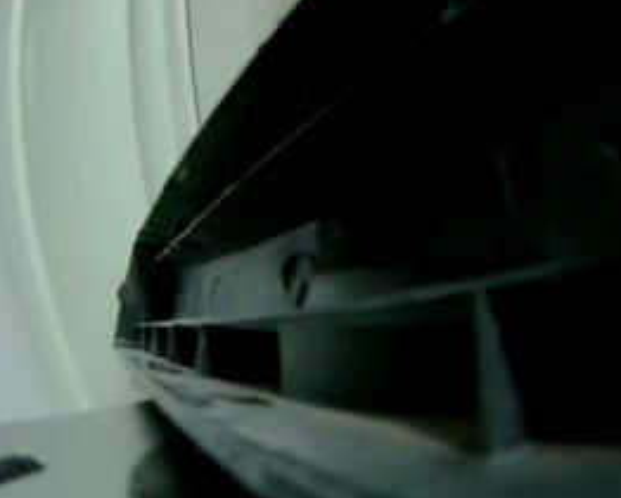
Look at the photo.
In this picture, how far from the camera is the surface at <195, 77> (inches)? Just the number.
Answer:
6.2
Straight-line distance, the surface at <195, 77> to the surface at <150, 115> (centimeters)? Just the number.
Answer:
2.7
